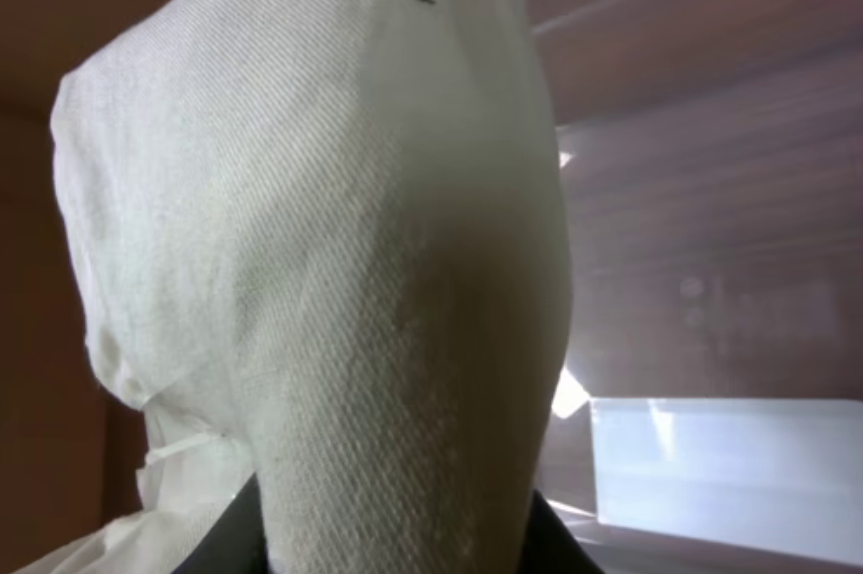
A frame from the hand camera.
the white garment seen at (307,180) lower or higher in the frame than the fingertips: Higher.
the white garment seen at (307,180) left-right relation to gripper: Left.
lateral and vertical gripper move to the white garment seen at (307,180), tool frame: 1.3 cm to the left, then 4.9 cm up.
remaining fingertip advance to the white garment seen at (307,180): 0.7 cm.
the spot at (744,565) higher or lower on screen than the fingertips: Lower.
